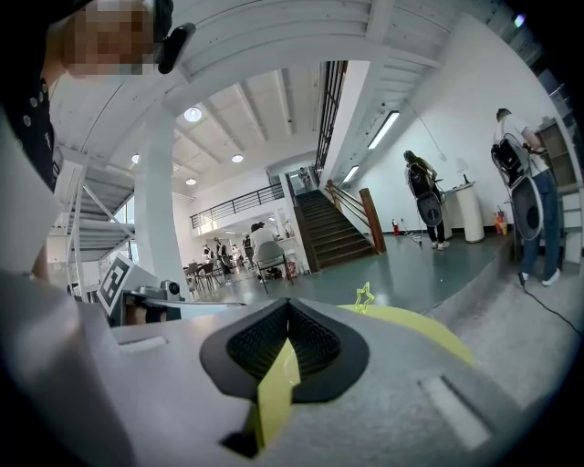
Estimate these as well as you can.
### Need the closer of the surface at x=215, y=179 and the surface at x=358, y=269 to the camera.
The surface at x=358, y=269

### What is the distance between the camera and the surface at x=351, y=145? Roughly is fine.
About 2.9 m

### Tell me how far into the scene the surface at x=296, y=180 sits, measured from the camera. Roughly is fine.
About 7.4 m

### Please tell me the depth of the surface at x=259, y=127 as seen from the camera. Roughly is fine.
About 5.6 m

